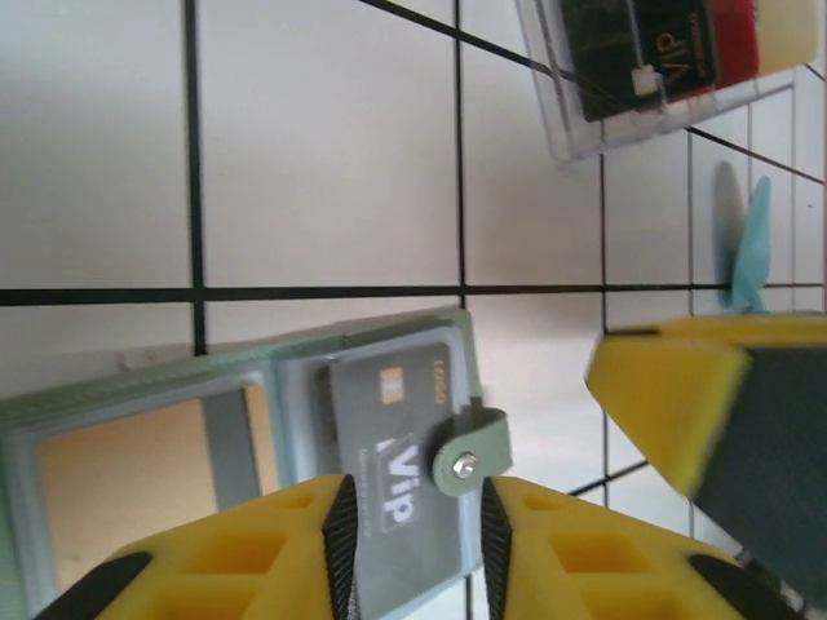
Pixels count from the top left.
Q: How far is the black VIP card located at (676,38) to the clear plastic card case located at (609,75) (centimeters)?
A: 3 centimetres
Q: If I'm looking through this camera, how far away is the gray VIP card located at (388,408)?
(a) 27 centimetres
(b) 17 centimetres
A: b
